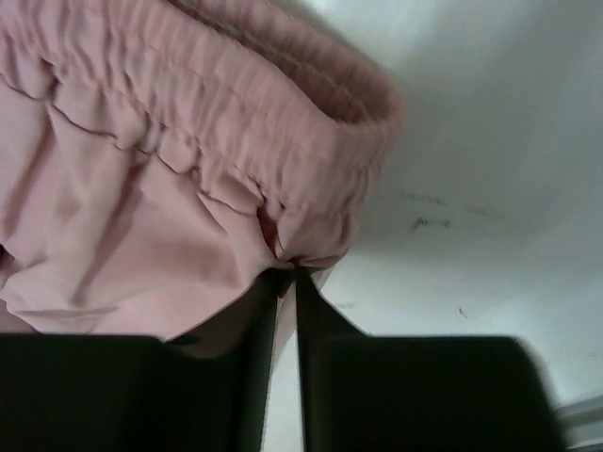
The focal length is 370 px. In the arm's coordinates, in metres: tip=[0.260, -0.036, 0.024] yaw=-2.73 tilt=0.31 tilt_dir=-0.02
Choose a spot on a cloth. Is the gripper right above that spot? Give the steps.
Cloth: pixel (193, 146)
Where the gripper would land: (286, 272)
Error right in the picture: about -0.036 m
Error up in the picture: about 0.046 m
Picture right, in the arm's axes = (cos(yaw), sin(yaw)) = (cos(-2.73), sin(-2.73)) = (-0.916, -0.400)
Picture up, in the arm's axes = (-sin(yaw), cos(yaw)) = (0.400, -0.916)
Move = error right * picture right + error up * picture up = -0.036 * (-0.916, -0.400) + 0.046 * (0.400, -0.916) = (0.051, -0.028) m
Target = tip + move = (0.260, -0.036) + (0.051, -0.028) = (0.311, -0.064) m
Distance to move = sqrt(0.051^2 + (-0.028)^2) = 0.058 m
Lined up (within 0.02 m)? 0.058 >= 0.02, so no
